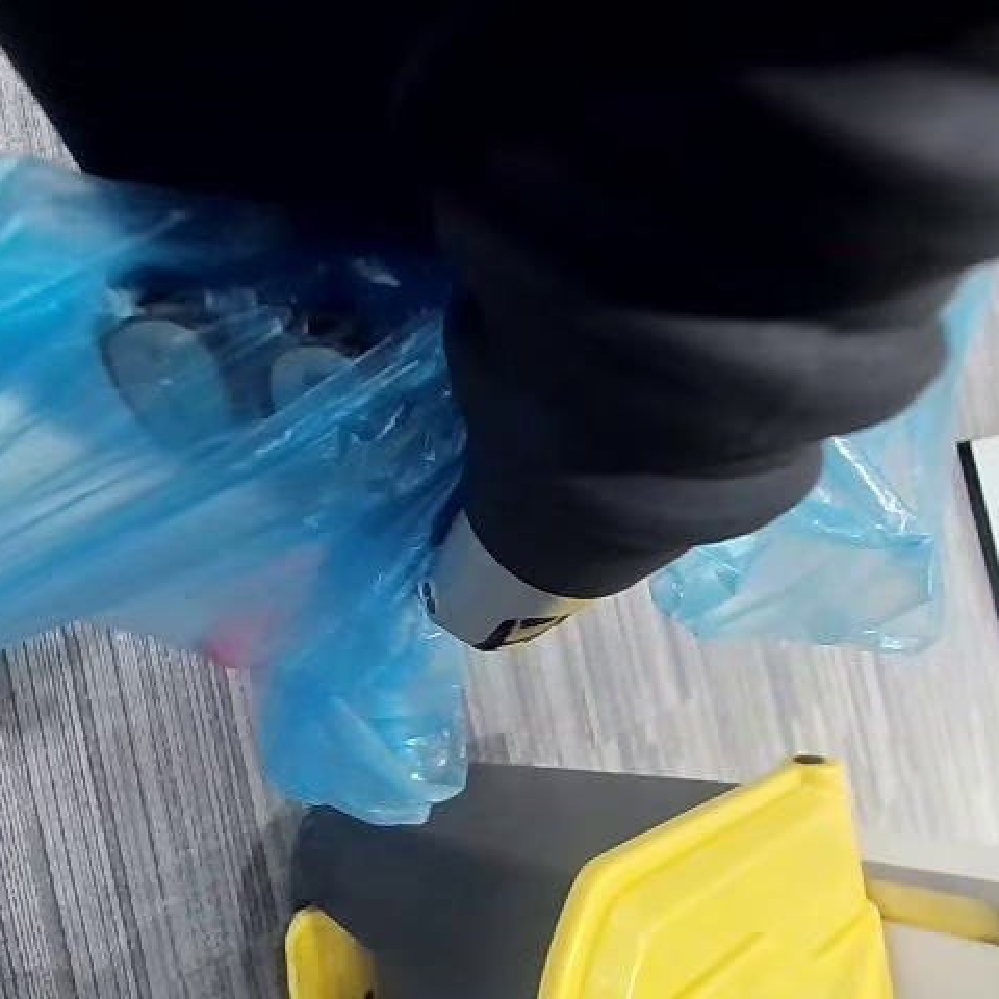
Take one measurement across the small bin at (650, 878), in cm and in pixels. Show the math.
True size ≈ 50.2 cm
Edge pixels: (296, 878), (862, 878)
Size in the image = 862 − 296 = 566 px
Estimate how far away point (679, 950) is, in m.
0.33
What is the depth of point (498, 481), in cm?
8.1
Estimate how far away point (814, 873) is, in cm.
41.9
